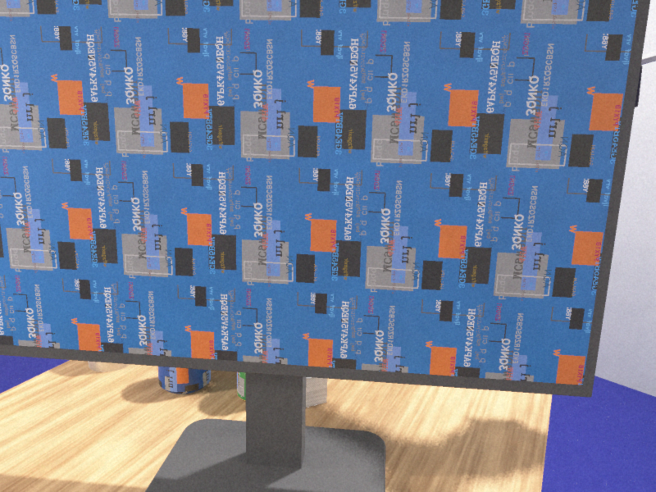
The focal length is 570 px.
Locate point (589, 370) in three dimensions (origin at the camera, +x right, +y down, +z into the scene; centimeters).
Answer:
(22.8, 10.8, 50.1)

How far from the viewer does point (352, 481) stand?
547 millimetres

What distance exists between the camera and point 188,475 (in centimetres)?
55.0

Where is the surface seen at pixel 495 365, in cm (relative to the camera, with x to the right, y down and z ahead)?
(14.8, 10.5, 50.8)

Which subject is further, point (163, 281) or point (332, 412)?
point (332, 412)

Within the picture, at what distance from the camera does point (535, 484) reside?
22.29 inches

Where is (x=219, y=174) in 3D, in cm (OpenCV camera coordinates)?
(-9.3, -6.2, 49.3)

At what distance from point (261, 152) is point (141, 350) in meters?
0.221

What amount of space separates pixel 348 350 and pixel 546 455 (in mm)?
2027

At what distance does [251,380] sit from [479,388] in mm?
211

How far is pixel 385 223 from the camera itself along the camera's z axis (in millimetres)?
488

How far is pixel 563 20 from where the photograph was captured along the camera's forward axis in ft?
1.436

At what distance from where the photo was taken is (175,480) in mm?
541

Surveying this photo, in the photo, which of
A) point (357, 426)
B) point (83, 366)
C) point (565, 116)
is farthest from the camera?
point (83, 366)

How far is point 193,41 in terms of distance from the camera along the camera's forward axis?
18.49 inches

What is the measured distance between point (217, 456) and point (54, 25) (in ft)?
1.394

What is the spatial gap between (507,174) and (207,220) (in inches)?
10.12

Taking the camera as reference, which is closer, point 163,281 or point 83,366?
point 163,281

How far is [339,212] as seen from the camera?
49.0 centimetres

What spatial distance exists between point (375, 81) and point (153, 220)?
22.7 centimetres

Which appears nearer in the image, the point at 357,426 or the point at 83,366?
the point at 357,426

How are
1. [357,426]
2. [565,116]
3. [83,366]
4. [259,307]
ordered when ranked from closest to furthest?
[565,116]
[259,307]
[357,426]
[83,366]

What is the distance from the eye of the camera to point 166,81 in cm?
47.9
